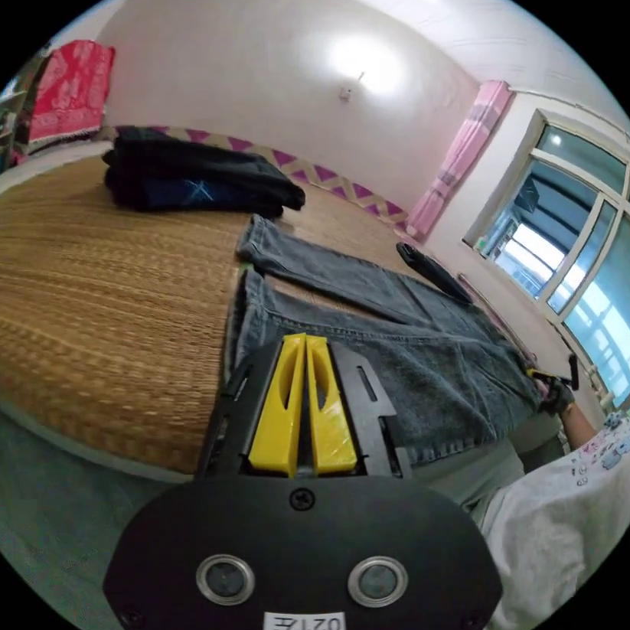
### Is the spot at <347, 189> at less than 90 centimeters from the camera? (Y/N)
N.

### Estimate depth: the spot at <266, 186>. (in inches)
The camera is 16.8 inches from the spot at <266, 186>.

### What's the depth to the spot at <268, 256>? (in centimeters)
31.5 centimeters.

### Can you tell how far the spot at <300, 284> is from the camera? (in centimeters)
Roughly 31.3 centimeters.

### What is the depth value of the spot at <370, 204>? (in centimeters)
The spot at <370, 204> sits about 192.3 centimeters away.

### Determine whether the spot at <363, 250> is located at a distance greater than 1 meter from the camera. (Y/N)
N.

